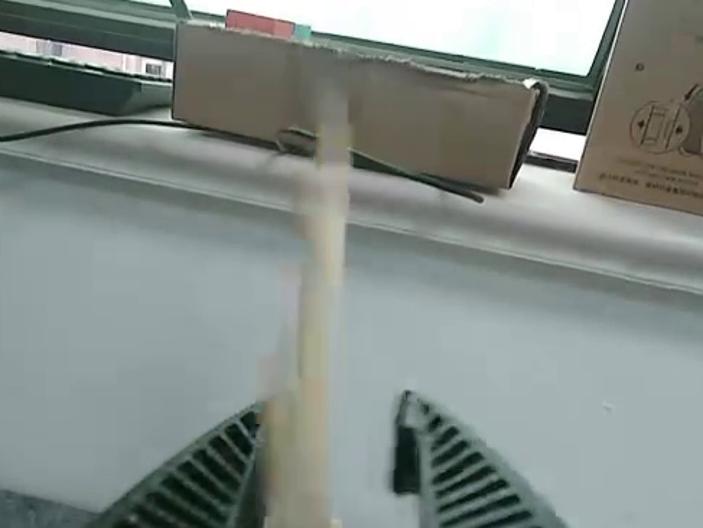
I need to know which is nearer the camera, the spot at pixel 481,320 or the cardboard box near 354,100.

The cardboard box near 354,100.

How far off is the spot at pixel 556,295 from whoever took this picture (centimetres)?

35.5 cm.

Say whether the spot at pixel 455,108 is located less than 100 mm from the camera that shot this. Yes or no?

No.

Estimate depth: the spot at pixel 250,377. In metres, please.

0.401 m.

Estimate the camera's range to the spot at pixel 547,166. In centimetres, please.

46.1 cm.

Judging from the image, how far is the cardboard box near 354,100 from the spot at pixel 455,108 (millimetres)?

48 mm.

